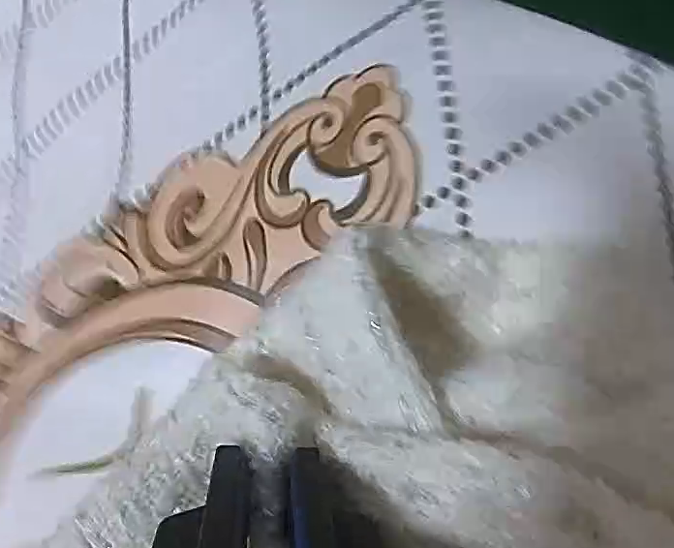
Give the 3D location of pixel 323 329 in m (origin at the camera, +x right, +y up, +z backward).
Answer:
(-0.003, -0.013, -0.137)

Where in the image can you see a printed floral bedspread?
(517, 120)

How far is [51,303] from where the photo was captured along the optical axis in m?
0.20

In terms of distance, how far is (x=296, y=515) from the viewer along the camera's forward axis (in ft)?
0.31

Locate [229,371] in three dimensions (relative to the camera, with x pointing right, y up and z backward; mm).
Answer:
(-26, -24, -144)

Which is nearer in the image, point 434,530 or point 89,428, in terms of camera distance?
point 434,530

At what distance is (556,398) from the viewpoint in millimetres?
126

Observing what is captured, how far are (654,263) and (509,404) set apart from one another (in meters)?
0.05

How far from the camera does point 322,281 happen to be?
0.14m

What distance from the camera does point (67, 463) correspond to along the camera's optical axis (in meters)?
0.18

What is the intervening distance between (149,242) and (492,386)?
116 mm

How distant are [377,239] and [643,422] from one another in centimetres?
7.7

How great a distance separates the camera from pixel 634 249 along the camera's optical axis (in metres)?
0.14

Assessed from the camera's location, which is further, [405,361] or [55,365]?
[55,365]

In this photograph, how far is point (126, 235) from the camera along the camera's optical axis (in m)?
0.19

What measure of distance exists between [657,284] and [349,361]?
0.255 feet

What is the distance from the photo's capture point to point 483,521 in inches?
4.30
